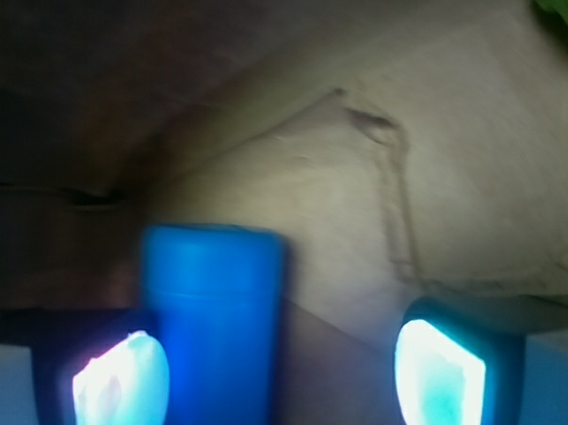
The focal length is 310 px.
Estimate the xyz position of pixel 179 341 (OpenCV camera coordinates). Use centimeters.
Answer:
(-2.4, 2.9, 6.8)

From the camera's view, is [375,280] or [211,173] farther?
[211,173]

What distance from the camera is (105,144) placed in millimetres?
88

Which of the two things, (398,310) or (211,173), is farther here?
(211,173)

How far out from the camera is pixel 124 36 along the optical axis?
2.70 inches

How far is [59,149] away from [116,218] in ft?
0.12

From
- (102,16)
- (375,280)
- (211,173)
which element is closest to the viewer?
(102,16)

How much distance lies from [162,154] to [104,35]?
0.04 meters

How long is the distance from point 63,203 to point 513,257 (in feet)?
0.40

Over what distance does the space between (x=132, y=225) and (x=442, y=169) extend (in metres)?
0.10

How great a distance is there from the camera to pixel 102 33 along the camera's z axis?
6.4 centimetres

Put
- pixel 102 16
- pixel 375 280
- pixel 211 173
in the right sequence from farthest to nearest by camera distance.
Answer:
1. pixel 211 173
2. pixel 375 280
3. pixel 102 16

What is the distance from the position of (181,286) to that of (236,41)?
69 mm

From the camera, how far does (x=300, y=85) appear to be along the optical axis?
92 mm

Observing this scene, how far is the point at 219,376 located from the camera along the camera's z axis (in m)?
0.07

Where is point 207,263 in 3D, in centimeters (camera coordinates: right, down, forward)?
(-1.7, 1.1, 6.9)

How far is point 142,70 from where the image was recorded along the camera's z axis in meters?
0.08

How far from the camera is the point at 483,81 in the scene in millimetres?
78

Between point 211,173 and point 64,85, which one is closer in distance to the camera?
point 64,85

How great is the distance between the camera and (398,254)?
0.08 metres

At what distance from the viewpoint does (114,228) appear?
108 millimetres

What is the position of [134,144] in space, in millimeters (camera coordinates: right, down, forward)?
(-48, -22, 97)

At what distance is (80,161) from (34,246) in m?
0.03
